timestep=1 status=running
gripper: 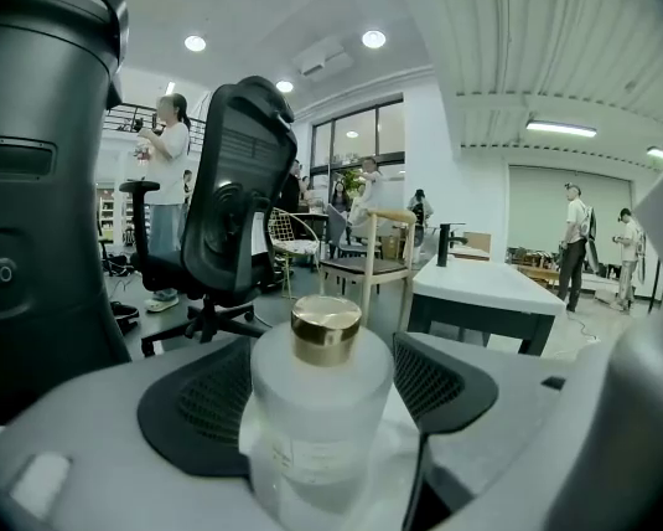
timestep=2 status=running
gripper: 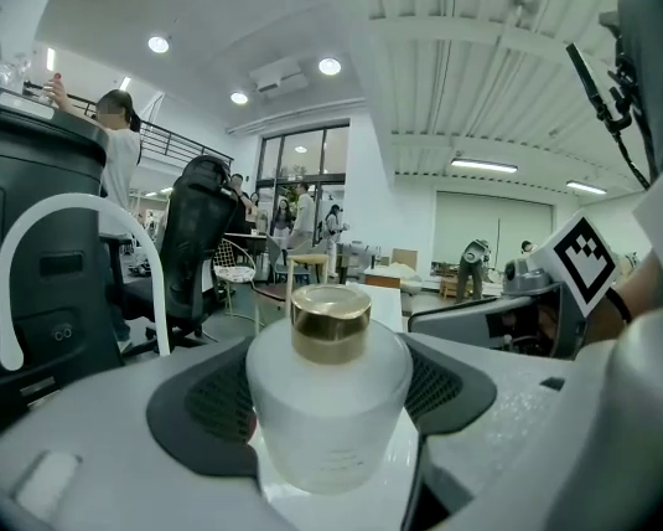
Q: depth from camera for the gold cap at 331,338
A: 0.06 metres
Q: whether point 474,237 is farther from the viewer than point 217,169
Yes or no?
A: yes
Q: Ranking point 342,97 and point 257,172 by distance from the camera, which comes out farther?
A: point 257,172
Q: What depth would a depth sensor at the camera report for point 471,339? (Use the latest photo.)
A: 0.12 metres
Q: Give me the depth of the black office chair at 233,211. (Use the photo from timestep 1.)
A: 0.58 metres
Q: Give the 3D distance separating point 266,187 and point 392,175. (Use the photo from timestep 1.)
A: 4.67 metres
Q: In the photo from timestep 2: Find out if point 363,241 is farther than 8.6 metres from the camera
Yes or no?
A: no
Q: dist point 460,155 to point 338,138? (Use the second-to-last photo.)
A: 3.68 metres
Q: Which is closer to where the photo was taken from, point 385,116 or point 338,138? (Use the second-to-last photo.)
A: point 385,116
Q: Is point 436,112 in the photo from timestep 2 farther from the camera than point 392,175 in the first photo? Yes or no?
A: no
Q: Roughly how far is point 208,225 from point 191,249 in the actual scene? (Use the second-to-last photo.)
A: 0.10 metres
